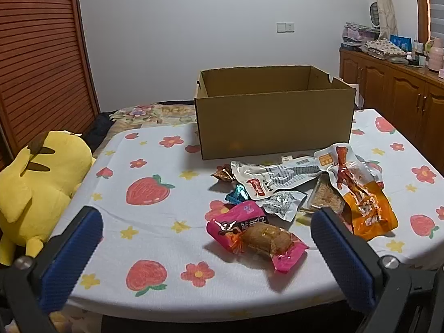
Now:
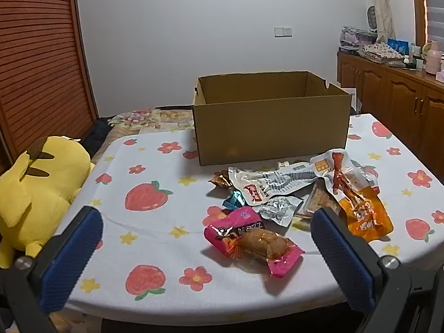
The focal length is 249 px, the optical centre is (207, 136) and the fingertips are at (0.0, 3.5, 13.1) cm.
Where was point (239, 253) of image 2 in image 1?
[242, 248]
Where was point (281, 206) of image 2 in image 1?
[285, 201]
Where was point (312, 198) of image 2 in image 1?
[316, 192]
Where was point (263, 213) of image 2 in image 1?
[266, 207]
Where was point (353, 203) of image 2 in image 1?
[358, 198]
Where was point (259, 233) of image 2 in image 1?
[263, 228]
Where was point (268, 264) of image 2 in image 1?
[272, 259]
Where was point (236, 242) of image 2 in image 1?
[239, 237]
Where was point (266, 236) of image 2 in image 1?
[270, 231]
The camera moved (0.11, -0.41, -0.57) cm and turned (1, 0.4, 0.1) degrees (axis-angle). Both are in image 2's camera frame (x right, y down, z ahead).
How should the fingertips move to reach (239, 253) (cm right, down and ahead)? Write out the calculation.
In image 1: (242, 248)
Lens distortion: too large to triangulate
Depth ≈ 26.3 cm
Right of the camera ≈ 3.7 cm
Down from the camera ≈ 13.4 cm
Offset = (right, down, depth) - fingertips = (3.7, 13.4, 26.3) - (0.0, 3.5, 13.1) = (3.7, 9.9, 13.2) cm
If I closed now, would that point be between the fingertips? no
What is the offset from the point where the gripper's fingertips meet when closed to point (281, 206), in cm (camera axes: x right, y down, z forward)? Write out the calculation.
In image 1: (285, 201)
Lens distortion: small
With the camera's turn undone = (285, 201) rotated by (-1, -0.4, -0.1) degrees = (284, 205)
Shift in x = 284 - 281 = 3 px, too small to triangulate
Depth ≈ 32.2 cm
Right of the camera ≈ 10.2 cm
Down from the camera ≈ 9.6 cm
Offset = (right, down, depth) - fingertips = (10.2, 9.6, 32.2) - (0.0, 3.5, 13.1) = (10.2, 6.1, 19.1) cm
If I closed now, would that point be between the fingertips? no
